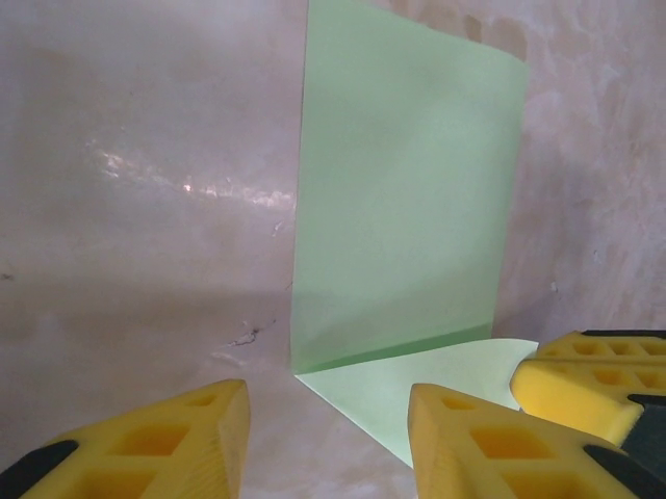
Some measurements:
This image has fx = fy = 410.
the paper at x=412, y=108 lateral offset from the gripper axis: 25 millimeters to the right
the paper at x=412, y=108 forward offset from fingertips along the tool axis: 63 millimeters
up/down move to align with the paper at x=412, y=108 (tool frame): 57 millimeters up
